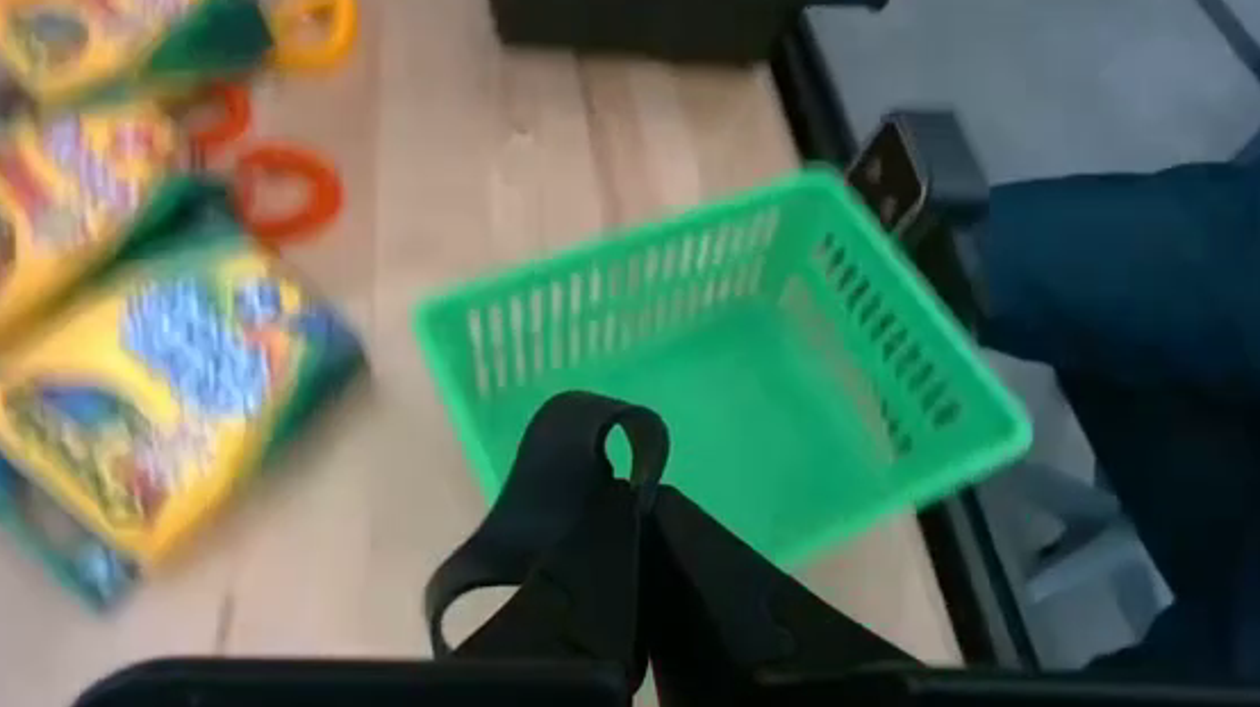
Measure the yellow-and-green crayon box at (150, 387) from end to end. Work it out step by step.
Actual span: about 10.0 cm
Edge pixels: (50, 492), (274, 260)
Apparent span = sqrt((274 - 50)^2 + (492 - 260)^2) = 322 px
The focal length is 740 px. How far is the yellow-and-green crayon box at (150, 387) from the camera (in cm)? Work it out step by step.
Distance from the camera = focal length * actual span / apparent span = 740 * 10.0 / 322 = 23.0 cm
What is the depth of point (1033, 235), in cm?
64.7
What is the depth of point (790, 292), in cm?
29.0
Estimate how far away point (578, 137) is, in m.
0.33
